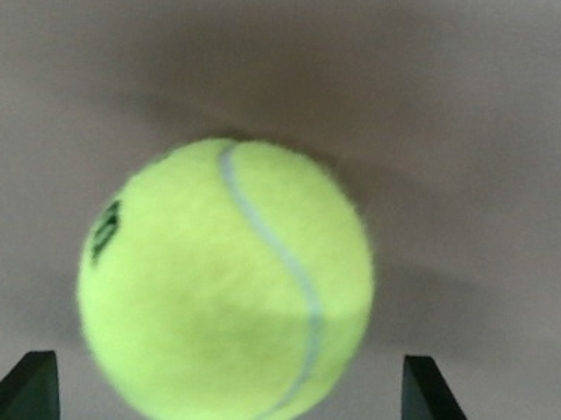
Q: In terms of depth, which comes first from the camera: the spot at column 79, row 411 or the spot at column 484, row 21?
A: the spot at column 484, row 21
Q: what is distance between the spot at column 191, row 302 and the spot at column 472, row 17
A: 3.6in
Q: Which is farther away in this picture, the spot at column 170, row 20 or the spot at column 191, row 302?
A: the spot at column 170, row 20
